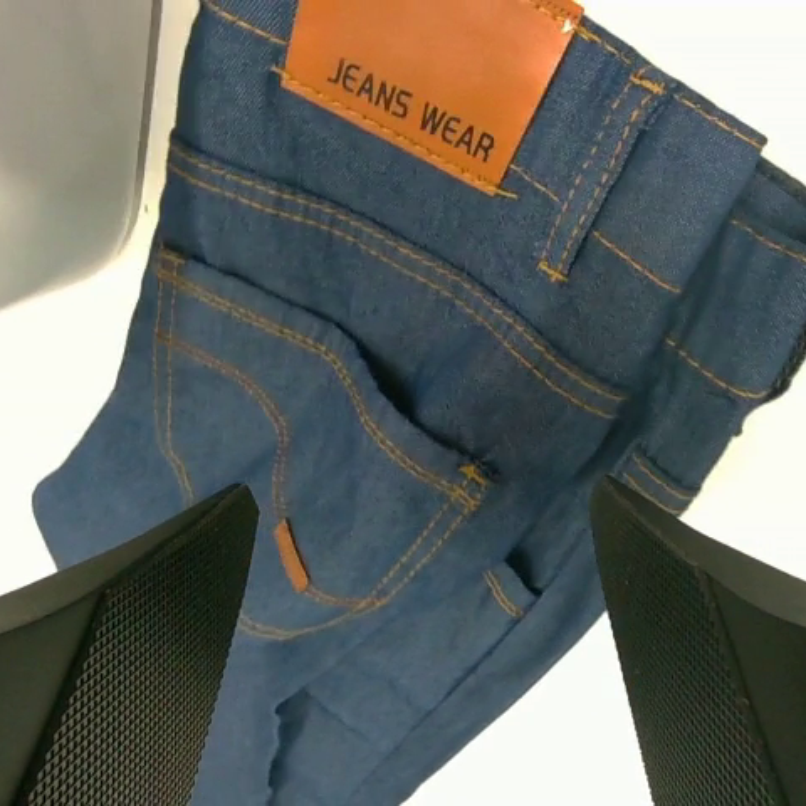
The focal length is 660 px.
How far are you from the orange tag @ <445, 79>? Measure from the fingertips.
Approx. 4.2 inches
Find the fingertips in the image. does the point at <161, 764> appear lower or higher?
Lower
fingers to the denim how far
Approx. 3.2 inches
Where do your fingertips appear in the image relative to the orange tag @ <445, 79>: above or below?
Below
